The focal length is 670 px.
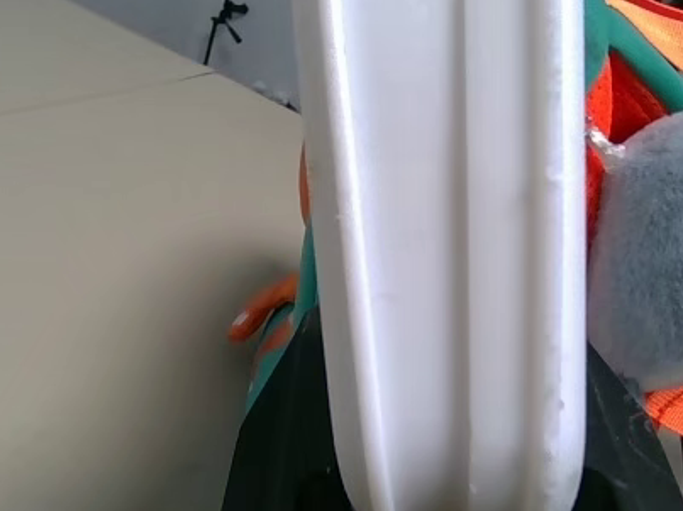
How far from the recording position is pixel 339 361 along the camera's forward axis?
0.08m

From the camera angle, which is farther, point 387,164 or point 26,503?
point 26,503

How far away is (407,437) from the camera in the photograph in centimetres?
7.6

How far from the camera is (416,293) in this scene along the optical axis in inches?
2.91

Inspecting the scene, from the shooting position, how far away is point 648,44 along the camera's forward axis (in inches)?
9.03

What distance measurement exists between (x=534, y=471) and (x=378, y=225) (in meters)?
0.03

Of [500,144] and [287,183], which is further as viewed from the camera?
[287,183]

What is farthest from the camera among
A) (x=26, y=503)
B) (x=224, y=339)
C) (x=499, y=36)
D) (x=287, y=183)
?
(x=287, y=183)

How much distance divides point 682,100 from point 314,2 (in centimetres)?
20.2

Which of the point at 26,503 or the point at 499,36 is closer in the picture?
the point at 499,36

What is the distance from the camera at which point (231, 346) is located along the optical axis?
39.8 cm

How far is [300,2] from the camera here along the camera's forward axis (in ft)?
0.23

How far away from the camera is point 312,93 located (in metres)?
0.07

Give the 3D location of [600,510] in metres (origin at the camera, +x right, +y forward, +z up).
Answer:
(0.031, 0.076, -0.030)

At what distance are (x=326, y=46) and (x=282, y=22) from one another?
2562 mm

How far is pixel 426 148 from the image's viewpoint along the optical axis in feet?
0.23

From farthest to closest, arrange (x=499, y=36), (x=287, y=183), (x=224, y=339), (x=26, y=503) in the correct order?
(x=287, y=183) → (x=224, y=339) → (x=26, y=503) → (x=499, y=36)

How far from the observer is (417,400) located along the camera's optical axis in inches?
2.97

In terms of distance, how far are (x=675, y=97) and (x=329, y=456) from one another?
202 mm

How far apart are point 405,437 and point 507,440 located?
0.01 metres

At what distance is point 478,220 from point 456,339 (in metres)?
0.01

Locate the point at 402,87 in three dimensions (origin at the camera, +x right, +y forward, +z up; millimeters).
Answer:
(6, 70, 18)

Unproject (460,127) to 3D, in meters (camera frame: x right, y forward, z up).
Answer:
(0.013, 0.070, 0.013)
